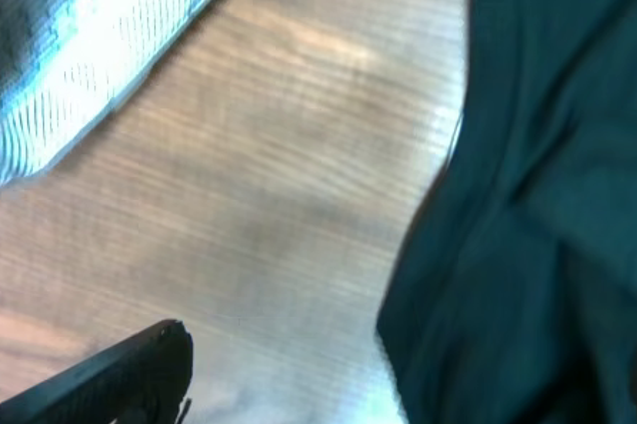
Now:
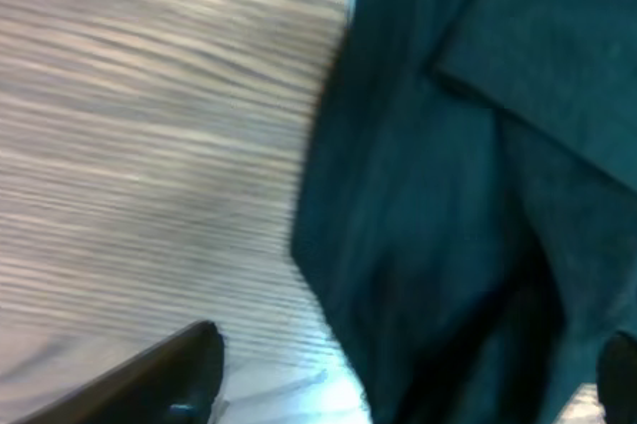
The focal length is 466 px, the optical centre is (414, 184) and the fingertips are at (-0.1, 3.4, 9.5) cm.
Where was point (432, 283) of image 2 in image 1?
[492, 370]
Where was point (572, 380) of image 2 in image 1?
out of view
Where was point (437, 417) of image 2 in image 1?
out of view
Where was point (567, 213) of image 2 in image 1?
[613, 333]
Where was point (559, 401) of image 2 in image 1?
out of view
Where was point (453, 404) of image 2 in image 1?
out of view
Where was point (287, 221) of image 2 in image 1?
[378, 308]
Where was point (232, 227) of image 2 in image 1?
[332, 309]
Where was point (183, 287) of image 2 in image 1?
[282, 352]
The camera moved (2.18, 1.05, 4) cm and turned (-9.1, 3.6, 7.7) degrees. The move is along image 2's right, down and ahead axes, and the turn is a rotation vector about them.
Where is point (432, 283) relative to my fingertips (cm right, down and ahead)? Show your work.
Same point in image 1: (492, 370)
Lens distortion: small
With the camera's turn undone = (492, 370) rotated by (9.1, -3.6, -7.7) degrees = (477, 278)
Shift in x = 477 − 432 = 45 px
Pixels from centre = 477 − 414 = 63 px
Depth = (focal length × move right − pixels from centre × move ahead) / shift = (466 × 2.18 − 63 × 4) / 45 = (1015.88 − 252) / 45 = 763.88 / 45 = 17.0 cm
Right of the camera = (x − centre x) × depth / focal length = (432 − 414) × 17.0 / 466 = 0.7 cm
Down from the camera = (y − centre y) × depth / focal length = (283 − 184) × 17.0 / 466 = 3.6 cm
From the fingertips = (right, down, depth) − fingertips = (0.7, 3.6, 17.0) − (-0.1, 3.4, 9.5) = (0.8, 0.2, 7.5) cm
If I closed now, would that point be between the fingertips? no
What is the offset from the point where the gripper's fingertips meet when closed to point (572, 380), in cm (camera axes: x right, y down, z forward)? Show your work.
Same point in image 1: out of view, so can't triangulate
Estimated depth ≈ 17.3 cm
Right of the camera = (x − centre x) × depth / focal length = (572 − 414) × 17.3 / 466 = 5.9 cm
Down from the camera = (y − centre y) × depth / focal length = (380 − 184) × 17.3 / 466 = 7.3 cm
From the fingertips = (right, down, depth) − fingertips = (5.9, 7.3, 17.3) − (-0.1, 3.4, 9.5) = (6.0, 3.9, 7.8) cm
If I closed now, would that point be between the fingertips? no
